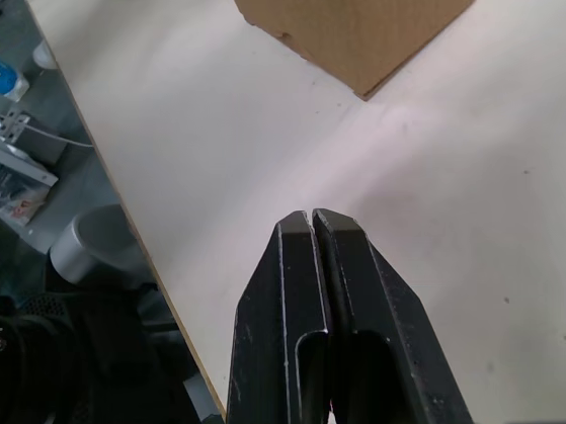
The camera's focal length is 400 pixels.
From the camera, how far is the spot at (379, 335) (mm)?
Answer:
59
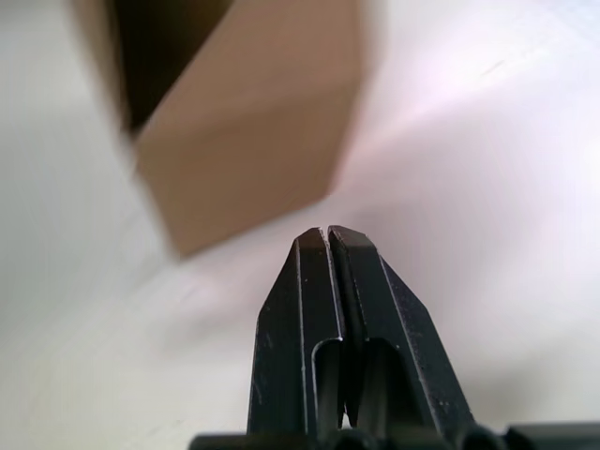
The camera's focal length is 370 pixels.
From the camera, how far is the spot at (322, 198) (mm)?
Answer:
134
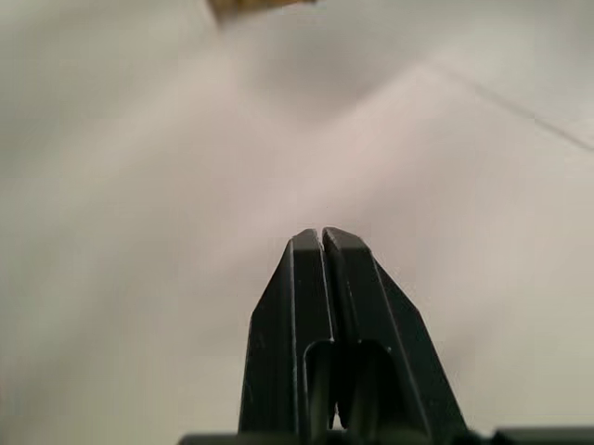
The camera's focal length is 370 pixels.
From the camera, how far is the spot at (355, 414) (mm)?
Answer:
62
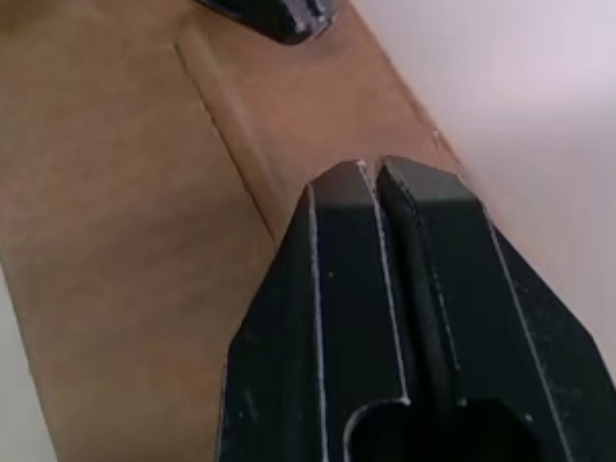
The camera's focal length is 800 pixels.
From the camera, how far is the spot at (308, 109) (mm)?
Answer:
122
